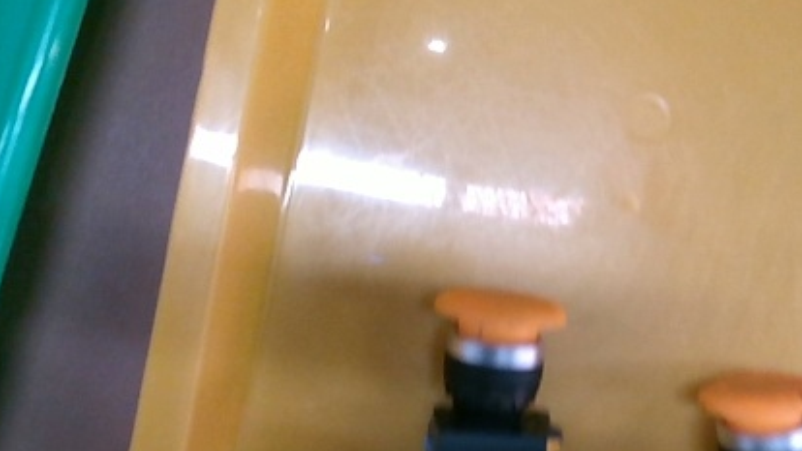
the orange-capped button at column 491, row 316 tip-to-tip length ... 1.4 inches
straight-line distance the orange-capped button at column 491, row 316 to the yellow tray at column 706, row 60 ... 4.4 inches
